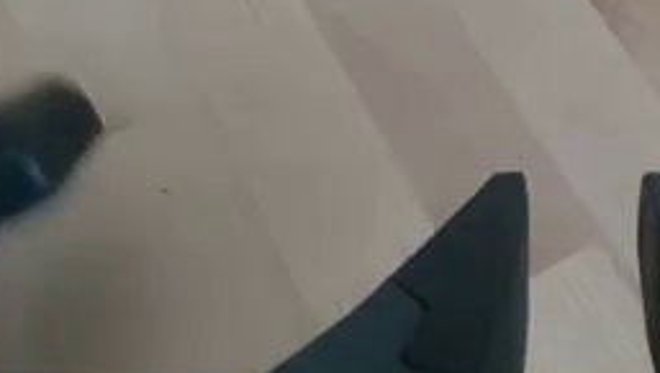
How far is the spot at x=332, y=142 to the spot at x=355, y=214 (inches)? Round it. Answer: 1
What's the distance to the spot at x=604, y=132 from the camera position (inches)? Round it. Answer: 11
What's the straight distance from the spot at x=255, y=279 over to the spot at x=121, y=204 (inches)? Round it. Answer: 2
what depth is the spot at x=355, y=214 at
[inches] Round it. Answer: 11
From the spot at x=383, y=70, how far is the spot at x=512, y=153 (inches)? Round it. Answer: 2
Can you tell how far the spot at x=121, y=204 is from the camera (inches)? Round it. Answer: 12
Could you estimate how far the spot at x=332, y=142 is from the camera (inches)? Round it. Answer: 11
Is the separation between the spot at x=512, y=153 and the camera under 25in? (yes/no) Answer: yes
